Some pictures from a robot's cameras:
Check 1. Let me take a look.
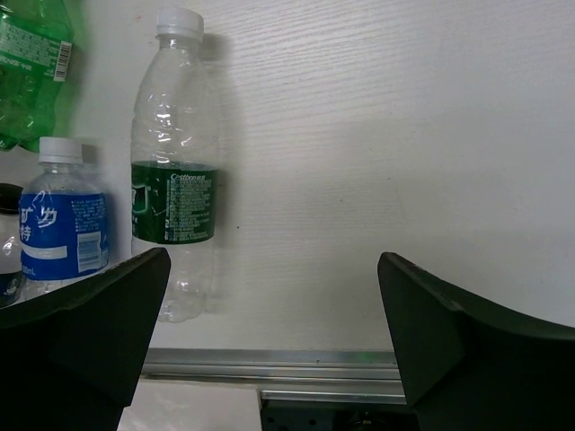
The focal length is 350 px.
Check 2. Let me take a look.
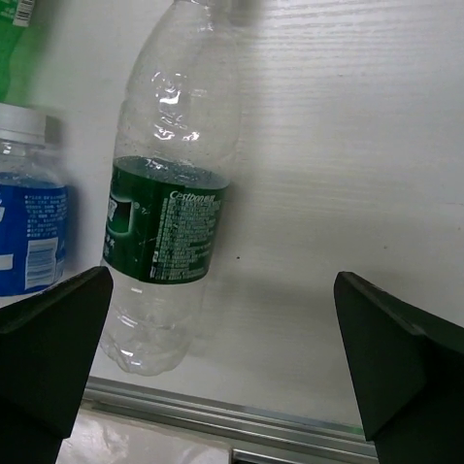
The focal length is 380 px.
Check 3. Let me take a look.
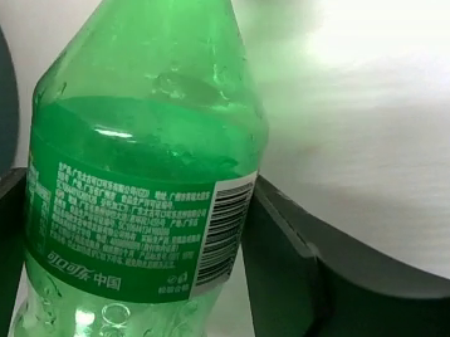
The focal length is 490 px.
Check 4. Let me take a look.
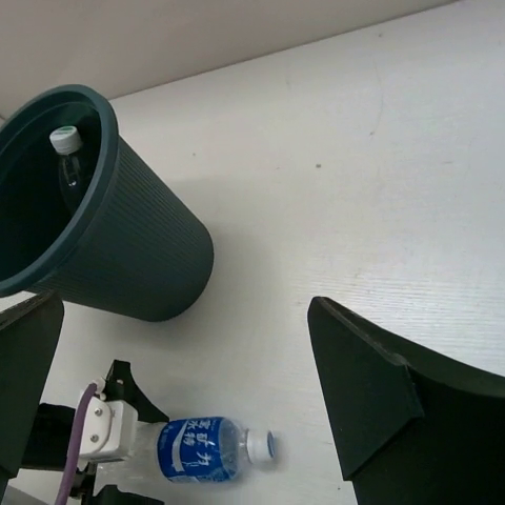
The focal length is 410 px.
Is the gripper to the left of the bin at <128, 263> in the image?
No
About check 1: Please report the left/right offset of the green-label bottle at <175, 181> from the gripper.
Left 2.8 inches
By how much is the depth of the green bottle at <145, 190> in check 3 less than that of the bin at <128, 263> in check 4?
12.4 inches
